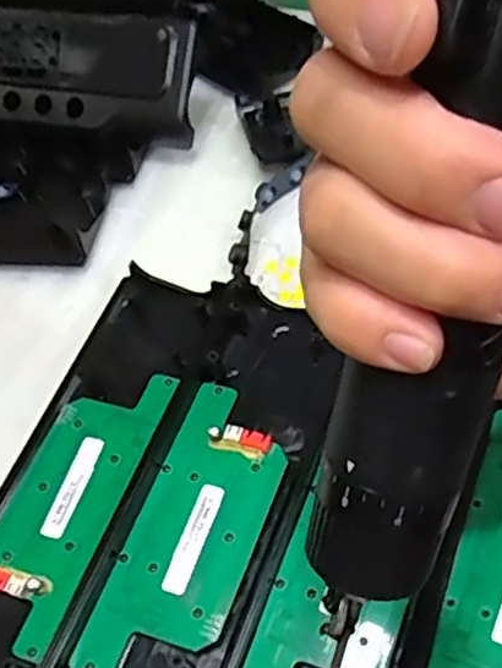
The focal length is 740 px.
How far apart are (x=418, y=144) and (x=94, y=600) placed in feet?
0.821

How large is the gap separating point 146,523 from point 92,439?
0.170 ft

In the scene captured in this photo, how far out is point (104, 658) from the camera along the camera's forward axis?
0.963 ft

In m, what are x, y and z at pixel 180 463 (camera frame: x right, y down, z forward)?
(-0.031, 0.060, 0.338)

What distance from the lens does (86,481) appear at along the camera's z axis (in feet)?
1.130

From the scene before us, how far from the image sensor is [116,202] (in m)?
0.459

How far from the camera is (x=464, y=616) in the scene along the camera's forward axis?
0.274 m

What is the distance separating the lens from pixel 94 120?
46.2cm

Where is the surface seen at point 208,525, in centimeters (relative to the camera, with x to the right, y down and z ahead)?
(-1.8, 8.4, 32.0)

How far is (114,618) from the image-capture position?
0.992 ft

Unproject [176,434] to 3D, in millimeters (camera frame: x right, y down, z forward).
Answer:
(-33, 48, 346)

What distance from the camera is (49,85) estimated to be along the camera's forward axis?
47.4 cm

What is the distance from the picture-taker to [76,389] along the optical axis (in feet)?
1.235

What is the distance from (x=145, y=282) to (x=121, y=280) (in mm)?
16

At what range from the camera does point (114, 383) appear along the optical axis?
0.373 meters
